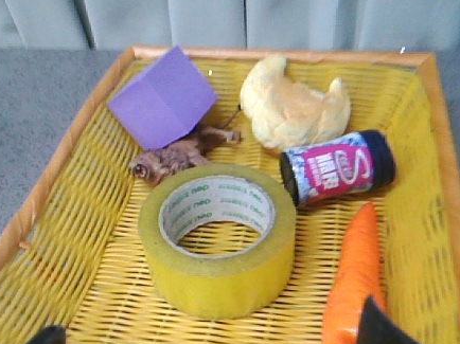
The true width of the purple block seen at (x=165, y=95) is 83 mm.
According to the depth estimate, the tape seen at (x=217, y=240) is 418 mm from the camera.
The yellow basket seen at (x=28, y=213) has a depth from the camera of 379 mm.
